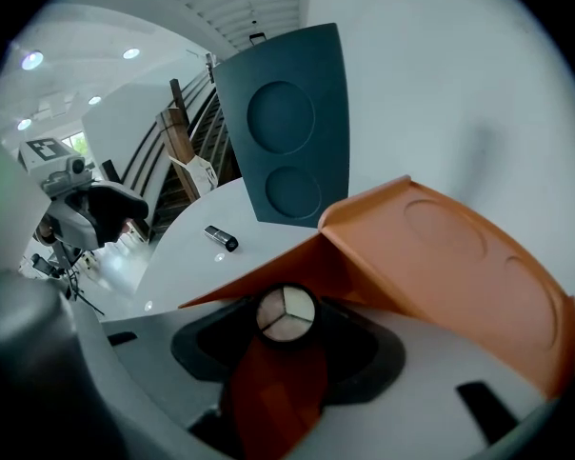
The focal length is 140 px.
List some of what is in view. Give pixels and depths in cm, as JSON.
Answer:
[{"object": "round compact", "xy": [286, 313], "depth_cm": 9.7}]

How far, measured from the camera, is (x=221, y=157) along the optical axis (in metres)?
1.753

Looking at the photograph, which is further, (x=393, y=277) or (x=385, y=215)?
(x=385, y=215)

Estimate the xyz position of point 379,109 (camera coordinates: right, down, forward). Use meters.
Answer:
(0.296, -0.389, 0.335)

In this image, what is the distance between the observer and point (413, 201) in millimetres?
114

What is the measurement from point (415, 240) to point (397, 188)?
0.071m

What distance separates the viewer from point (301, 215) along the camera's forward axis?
21.1cm

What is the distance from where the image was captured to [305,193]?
0.605 feet

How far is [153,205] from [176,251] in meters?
2.471

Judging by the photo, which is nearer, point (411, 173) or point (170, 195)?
point (411, 173)

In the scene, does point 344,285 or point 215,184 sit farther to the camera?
point 215,184

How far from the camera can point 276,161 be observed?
0.168 m

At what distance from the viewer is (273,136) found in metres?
0.149

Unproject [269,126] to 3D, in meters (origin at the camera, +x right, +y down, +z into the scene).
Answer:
(-0.020, -0.118, 0.142)

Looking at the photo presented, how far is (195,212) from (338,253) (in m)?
0.377

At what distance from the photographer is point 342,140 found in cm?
12.6

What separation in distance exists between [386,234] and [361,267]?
3.4 cm

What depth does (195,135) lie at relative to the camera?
128.0 centimetres
